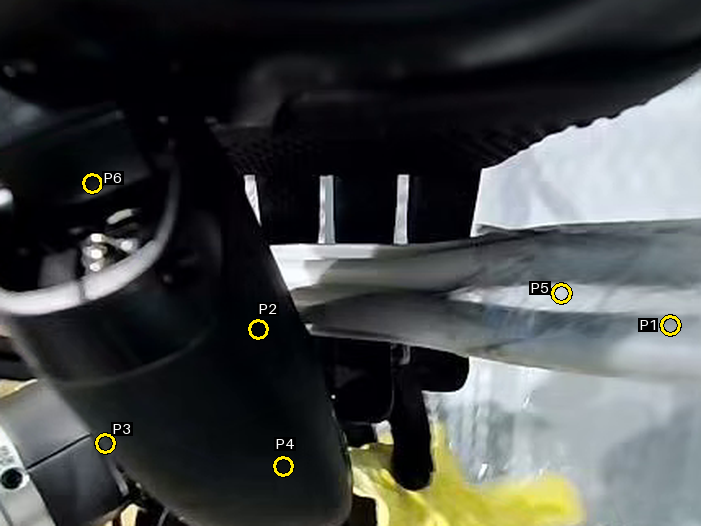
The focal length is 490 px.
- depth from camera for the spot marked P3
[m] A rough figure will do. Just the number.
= 0.06
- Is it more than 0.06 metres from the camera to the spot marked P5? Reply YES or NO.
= YES
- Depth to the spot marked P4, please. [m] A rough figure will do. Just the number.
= 0.07
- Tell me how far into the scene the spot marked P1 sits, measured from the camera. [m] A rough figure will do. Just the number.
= 0.09
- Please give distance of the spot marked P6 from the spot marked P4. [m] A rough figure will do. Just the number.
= 0.05
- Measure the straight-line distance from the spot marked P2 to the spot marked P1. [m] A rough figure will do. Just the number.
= 0.07
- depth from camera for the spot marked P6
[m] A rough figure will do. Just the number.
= 0.05
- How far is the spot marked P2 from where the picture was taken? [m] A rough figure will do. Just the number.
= 0.06
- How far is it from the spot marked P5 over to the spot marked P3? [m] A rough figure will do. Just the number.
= 0.08
